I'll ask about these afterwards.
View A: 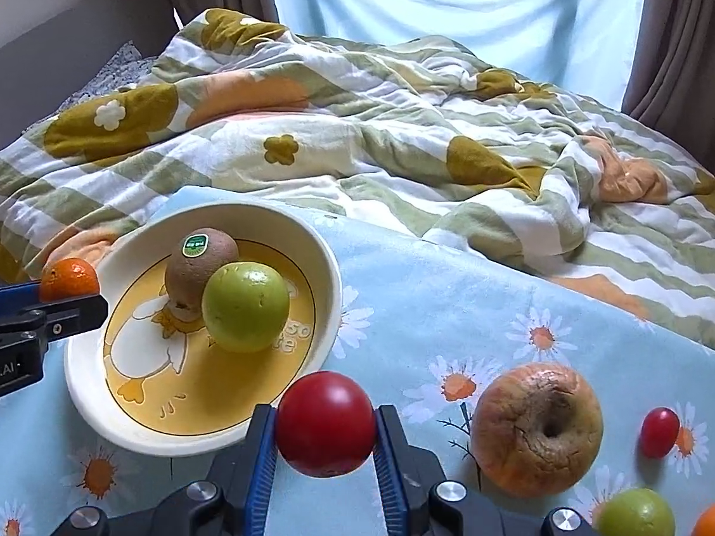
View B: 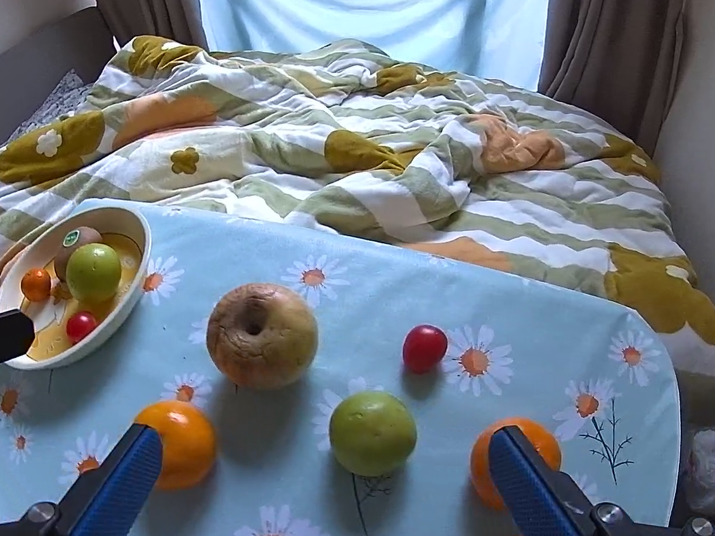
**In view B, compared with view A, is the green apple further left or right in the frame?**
Right

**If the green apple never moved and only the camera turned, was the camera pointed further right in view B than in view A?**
No

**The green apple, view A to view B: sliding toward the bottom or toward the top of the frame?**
Toward the bottom

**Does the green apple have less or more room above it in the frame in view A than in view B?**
Less

